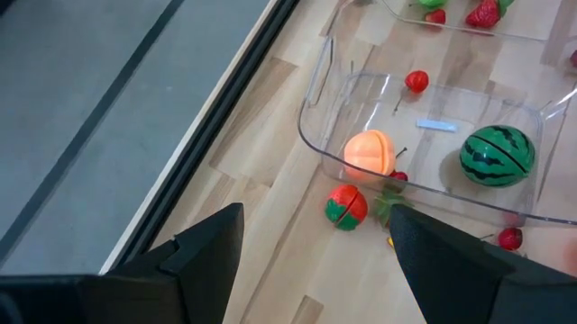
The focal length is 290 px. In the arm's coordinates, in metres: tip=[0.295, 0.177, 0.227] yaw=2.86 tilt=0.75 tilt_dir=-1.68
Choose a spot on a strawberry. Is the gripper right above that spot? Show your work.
Strawberry: pixel (435, 17)
Where the gripper would land: (334, 261)
Gap right in the picture ≈ 0.145 m
Gap up in the picture ≈ 0.290 m
Picture right, in the arm's axes = (cos(yaw), sin(yaw)) = (cos(2.86), sin(2.86)) = (-0.961, 0.278)
Picture up, in the arm's axes = (-sin(yaw), cos(yaw)) = (-0.278, -0.961)
Move = gap right * picture right + gap up * picture up = 0.145 * (-0.961, 0.278) + 0.290 * (-0.278, -0.961) = (-0.220, -0.238) m
Target = tip + move = (0.295, 0.177) + (-0.220, -0.238) = (0.075, -0.061) m
Length of the move = sqrt((-0.220)^2 + (-0.238)^2) = 0.324 m
Lined up (within 0.02 m)? 0.324 >= 0.02, so no
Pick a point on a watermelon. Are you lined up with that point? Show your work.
Watermelon: pixel (498, 149)
Where the gripper would land: (334, 261)
Gap right in the picture ≈ 0.157 m
Gap up in the picture ≈ 0.091 m
Picture right, in the arm's axes = (cos(yaw), sin(yaw)) = (cos(2.86), sin(2.86)) = (-0.961, 0.278)
Picture up, in the arm's axes = (-sin(yaw), cos(yaw)) = (-0.278, -0.961)
Move = gap right * picture right + gap up * picture up = 0.157 * (-0.961, 0.278) + 0.091 * (-0.278, -0.961) = (-0.176, -0.044) m
Target = tip + move = (0.295, 0.177) + (-0.176, -0.044) = (0.119, 0.133) m
Length of the move = sqrt((-0.176)^2 + (-0.044)^2) = 0.181 m
Lined up (within 0.02 m)? 0.181 >= 0.02, so no
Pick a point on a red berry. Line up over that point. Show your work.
Red berry: pixel (509, 238)
Where the gripper would land: (334, 261)
Gap right in the picture ≈ 0.171 m
Gap up in the picture ≈ 0.017 m
Picture right, in the arm's axes = (cos(yaw), sin(yaw)) = (cos(2.86), sin(2.86)) = (-0.961, 0.278)
Picture up, in the arm's axes = (-sin(yaw), cos(yaw)) = (-0.278, -0.961)
Move = gap right * picture right + gap up * picture up = 0.171 * (-0.961, 0.278) + 0.017 * (-0.278, -0.961) = (-0.169, 0.031) m
Target = tip + move = (0.295, 0.177) + (-0.169, 0.031) = (0.126, 0.208) m
Length of the move = sqrt((-0.169)^2 + 0.031^2) = 0.172 m
Lined up before the move (within 0.02 m)? 0.172 >= 0.02, so no
